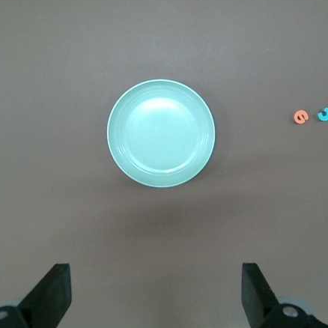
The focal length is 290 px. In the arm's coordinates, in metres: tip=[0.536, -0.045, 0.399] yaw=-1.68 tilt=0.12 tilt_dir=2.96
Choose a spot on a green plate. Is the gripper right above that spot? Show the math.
Green plate: pixel (162, 132)
Going straight down, the gripper lands at: (171, 150)
Gap right in the picture ≈ -0.017 m
Gap up in the picture ≈ 0.034 m
Picture right, in the arm's axes = (cos(yaw), sin(yaw)) = (cos(-1.68), sin(-1.68)) = (-0.109, -0.994)
Picture up, in the arm's axes = (-sin(yaw), cos(yaw)) = (0.994, -0.109)
Move = gap right × picture right + gap up × picture up = -0.017 × (-0.109, -0.994) + 0.034 × (0.994, -0.109) = (0.036, 0.013) m
Goal = tip + move = (0.536, -0.045) + (0.036, 0.013) = (0.572, -0.032) m
Length of the move = √(0.036² + 0.013²) = 0.038 m
Lined up (within 0.02 m)? 0.038 ≥ 0.02, so no
